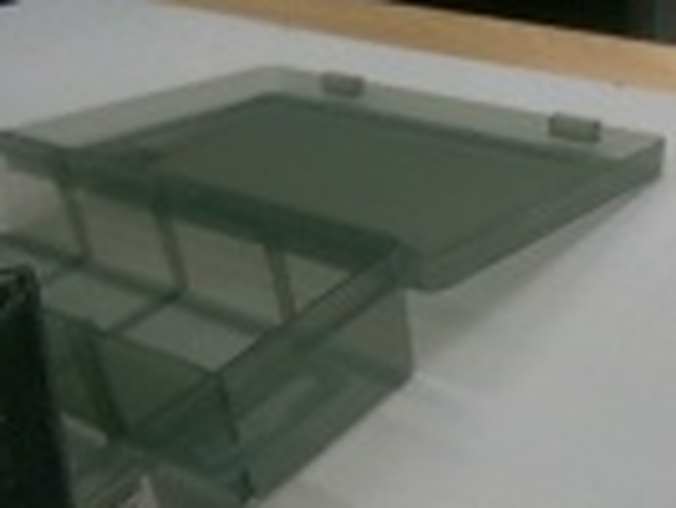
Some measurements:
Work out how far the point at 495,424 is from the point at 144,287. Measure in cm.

About 14.0 cm.

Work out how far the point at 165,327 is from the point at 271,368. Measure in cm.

About 9.8 cm.

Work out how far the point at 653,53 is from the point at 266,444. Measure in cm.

About 36.2 cm.

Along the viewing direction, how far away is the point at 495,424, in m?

About 0.282 m.

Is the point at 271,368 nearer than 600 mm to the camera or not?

Yes.

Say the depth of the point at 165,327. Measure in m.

About 0.349 m.

